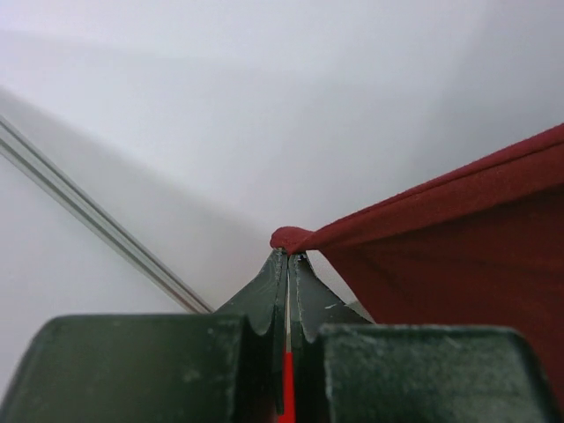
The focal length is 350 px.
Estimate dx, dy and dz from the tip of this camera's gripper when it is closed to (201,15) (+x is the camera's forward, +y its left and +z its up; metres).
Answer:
(0.330, 0.121, 0.295)

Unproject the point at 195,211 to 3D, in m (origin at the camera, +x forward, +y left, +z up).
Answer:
(0.651, 0.173, 0.002)

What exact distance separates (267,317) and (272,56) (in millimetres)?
520

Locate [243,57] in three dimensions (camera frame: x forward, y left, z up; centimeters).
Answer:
(51.8, 6.5, 23.3)

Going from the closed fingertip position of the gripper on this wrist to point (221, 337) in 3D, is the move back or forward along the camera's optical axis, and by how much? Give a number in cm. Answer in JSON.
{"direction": "back", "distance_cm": 11.5}

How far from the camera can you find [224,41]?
1.648 feet

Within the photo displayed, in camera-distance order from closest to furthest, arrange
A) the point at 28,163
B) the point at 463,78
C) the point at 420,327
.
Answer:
the point at 420,327, the point at 28,163, the point at 463,78

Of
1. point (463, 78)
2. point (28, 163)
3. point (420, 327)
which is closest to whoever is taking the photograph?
point (420, 327)

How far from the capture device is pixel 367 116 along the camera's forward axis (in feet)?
1.980

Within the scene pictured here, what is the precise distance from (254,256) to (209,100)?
337 millimetres

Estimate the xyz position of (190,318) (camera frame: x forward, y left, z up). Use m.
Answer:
(0.035, 0.010, -0.011)

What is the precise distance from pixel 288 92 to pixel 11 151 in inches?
16.61

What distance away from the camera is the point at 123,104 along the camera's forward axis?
0.524 metres

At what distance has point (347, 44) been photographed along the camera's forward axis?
0.534m

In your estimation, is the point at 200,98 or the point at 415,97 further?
the point at 415,97

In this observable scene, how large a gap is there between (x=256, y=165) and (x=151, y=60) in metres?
0.233

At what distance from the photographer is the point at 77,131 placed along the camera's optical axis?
20.96 inches

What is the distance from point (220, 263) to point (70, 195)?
30.7cm

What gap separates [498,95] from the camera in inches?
24.43

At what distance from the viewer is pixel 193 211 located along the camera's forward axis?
650 mm

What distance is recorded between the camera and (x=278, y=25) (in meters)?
0.503

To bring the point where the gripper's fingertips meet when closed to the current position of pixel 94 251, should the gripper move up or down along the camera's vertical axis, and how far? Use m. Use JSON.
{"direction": "down", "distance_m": 0.049}

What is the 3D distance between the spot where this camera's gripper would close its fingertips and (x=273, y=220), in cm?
54.4

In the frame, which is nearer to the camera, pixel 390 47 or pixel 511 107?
pixel 390 47

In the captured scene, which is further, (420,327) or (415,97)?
(415,97)

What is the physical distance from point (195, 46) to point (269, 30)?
11.1 cm

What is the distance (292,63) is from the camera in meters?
0.536
